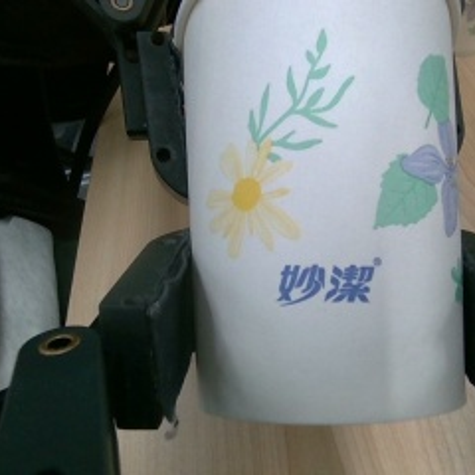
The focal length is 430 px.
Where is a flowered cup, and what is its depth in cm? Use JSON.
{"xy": [321, 123], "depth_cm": 7.4}
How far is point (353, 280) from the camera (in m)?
0.073
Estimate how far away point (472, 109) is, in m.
0.300
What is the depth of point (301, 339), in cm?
7.4
